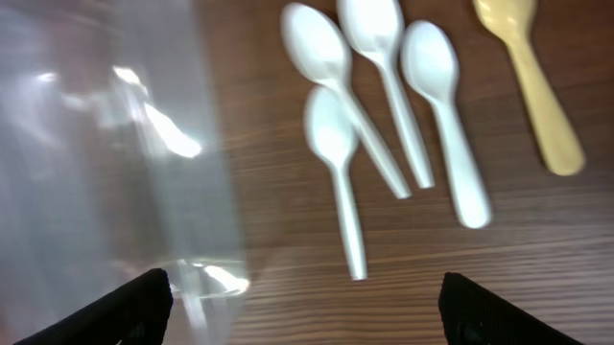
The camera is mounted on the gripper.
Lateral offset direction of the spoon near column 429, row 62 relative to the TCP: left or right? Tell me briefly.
From what I can see, right.
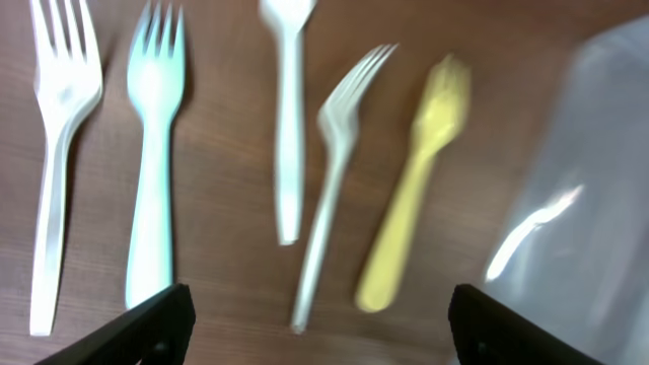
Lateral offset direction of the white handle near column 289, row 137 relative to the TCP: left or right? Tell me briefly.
From what I can see, left.
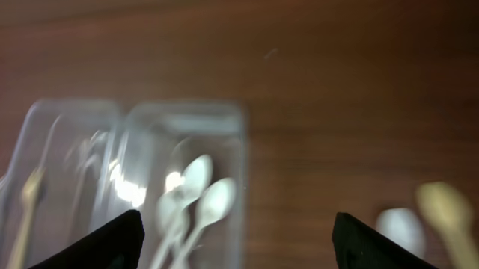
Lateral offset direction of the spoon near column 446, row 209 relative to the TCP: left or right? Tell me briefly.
From what I can see, right.
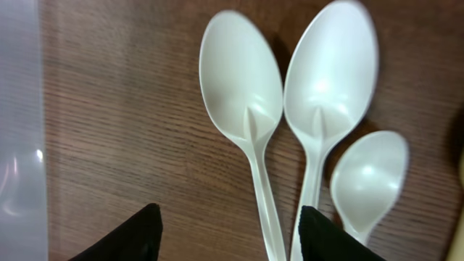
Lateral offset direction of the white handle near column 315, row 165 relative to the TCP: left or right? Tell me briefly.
From what I can see, right.
